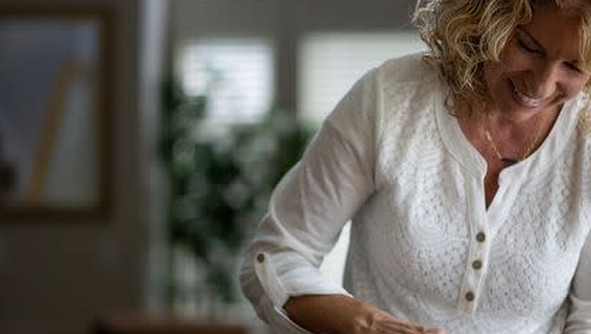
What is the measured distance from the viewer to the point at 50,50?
7.04 meters

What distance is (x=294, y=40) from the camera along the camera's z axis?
760cm

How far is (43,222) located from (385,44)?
7.68 ft

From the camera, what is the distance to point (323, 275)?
1684 mm

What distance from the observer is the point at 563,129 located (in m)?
1.72

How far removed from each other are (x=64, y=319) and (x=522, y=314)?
5613mm

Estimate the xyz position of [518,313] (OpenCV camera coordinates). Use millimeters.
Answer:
(313, 206, 1679)

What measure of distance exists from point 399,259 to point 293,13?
6050 mm

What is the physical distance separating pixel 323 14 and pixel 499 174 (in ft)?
19.7

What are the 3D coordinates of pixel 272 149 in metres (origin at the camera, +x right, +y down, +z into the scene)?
(-0.14, -0.10, 7.20)

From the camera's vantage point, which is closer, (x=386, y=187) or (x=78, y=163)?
(x=386, y=187)

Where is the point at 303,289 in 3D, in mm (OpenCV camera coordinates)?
(11, 166, 1640)

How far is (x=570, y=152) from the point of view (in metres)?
1.71

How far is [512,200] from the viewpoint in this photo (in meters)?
1.68

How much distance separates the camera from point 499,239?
1.67 meters

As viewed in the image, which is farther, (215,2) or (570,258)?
(215,2)

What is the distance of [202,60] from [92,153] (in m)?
1.04

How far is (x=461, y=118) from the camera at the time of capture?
5.69 ft

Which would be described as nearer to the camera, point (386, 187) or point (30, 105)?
point (386, 187)

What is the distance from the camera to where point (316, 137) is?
69.1 inches

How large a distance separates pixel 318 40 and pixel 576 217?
6021 millimetres
